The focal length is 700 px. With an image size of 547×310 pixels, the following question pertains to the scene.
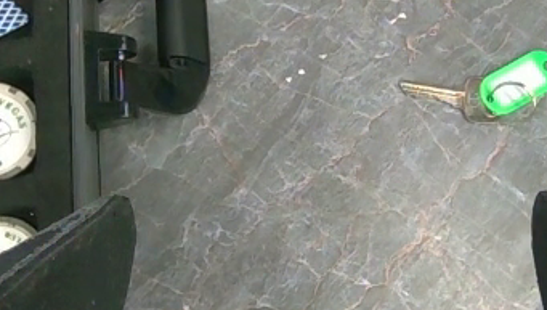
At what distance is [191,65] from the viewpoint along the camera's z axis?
1.025ft

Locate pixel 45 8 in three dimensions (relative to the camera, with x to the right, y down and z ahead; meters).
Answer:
(-0.087, -0.056, 0.272)

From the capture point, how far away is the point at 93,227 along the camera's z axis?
0.130 meters

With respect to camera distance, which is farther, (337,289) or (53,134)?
(337,289)

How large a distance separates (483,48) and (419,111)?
0.163 feet

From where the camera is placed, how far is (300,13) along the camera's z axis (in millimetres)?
342

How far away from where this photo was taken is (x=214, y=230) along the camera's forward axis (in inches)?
12.61

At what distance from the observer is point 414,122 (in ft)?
1.106

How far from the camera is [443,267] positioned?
32.6 centimetres

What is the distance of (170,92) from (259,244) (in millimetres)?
80

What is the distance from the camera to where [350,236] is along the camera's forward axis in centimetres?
32.4

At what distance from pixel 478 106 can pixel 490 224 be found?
5.8 centimetres

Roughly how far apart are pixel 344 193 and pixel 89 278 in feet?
0.695

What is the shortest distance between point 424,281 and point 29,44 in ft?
0.653

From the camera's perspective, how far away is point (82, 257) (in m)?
0.123

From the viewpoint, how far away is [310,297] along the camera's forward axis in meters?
0.318

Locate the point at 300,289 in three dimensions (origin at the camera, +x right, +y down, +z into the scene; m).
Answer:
(0.013, 0.061, 0.318)

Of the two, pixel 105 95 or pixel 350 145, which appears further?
pixel 350 145

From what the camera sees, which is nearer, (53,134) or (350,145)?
(53,134)

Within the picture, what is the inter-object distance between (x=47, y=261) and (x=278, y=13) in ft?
0.815

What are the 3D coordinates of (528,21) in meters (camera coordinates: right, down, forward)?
(0.135, -0.070, 0.352)

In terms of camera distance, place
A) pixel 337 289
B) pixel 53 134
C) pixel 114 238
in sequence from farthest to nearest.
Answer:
pixel 337 289 → pixel 53 134 → pixel 114 238

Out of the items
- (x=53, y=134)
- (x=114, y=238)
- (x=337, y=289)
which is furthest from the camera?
(x=337, y=289)
